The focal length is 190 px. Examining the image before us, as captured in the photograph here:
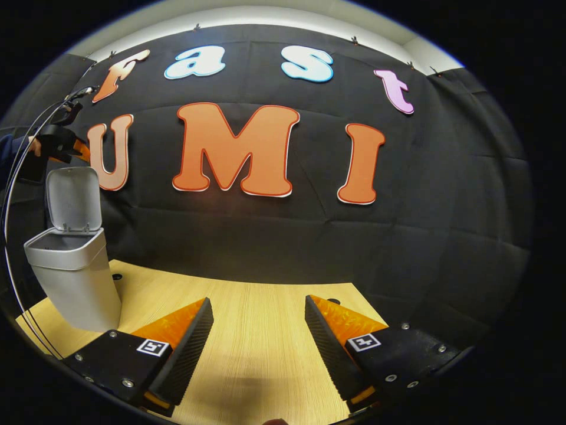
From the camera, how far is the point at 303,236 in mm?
578

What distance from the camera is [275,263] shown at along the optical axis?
23.56 inches

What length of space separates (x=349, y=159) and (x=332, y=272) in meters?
0.44

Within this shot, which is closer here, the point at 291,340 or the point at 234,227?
the point at 291,340

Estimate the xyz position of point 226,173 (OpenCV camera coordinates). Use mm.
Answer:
(-153, -122, 487)

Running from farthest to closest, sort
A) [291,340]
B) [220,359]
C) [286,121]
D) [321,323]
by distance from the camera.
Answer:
1. [286,121]
2. [291,340]
3. [220,359]
4. [321,323]

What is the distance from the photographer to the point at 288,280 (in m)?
0.63

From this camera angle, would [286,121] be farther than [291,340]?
Yes

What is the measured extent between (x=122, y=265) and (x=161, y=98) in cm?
73.0

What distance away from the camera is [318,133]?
1.616ft

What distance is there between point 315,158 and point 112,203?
70.2 centimetres

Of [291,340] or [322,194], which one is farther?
[322,194]

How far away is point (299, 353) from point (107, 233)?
788mm

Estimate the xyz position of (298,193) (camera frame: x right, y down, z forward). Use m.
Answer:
(0.044, -0.062, 0.533)

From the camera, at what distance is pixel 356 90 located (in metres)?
0.47

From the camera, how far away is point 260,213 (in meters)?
0.54

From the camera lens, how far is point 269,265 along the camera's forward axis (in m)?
0.60

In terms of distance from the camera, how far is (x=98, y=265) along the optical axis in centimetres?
23.8

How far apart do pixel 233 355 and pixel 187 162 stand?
0.58 metres

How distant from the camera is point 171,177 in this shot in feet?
1.55

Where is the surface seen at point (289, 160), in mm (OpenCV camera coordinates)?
(21, -163, 503)

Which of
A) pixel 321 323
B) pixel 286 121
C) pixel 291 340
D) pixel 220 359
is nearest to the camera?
pixel 321 323

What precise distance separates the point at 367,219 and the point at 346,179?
0.558 ft
